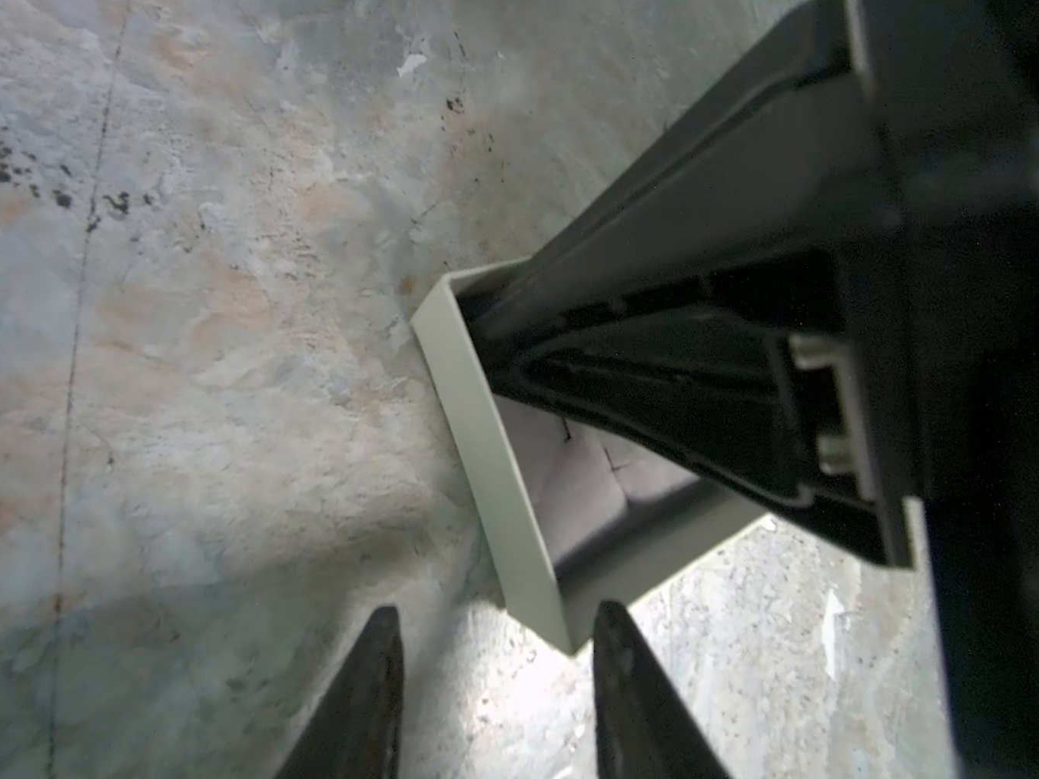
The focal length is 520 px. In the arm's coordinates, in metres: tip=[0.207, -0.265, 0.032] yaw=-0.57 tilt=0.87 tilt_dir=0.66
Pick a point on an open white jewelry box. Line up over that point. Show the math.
Open white jewelry box: at (487, 439)
Spot straight below the gripper: (450, 600)
Offset right in the image: about 0.002 m
Offset up in the image: about 0.032 m
Image right, in the arm's axes = (cos(yaw), sin(yaw)) = (cos(-0.57), sin(-0.57)) = (0.842, -0.540)
Image up, in the arm's axes = (-sin(yaw), cos(yaw)) = (0.540, 0.842)
Move = offset right * image right + offset up * image up = 0.002 * (0.842, -0.540) + 0.032 * (0.540, 0.842) = (0.019, 0.026) m
Goal = tip + move = (0.207, -0.265) + (0.019, 0.026) = (0.226, -0.239) m
Length of the move = sqrt(0.019^2 + 0.026^2) = 0.032 m
Lined up before moving (within 0.02 m)? 0.032 >= 0.02, so no
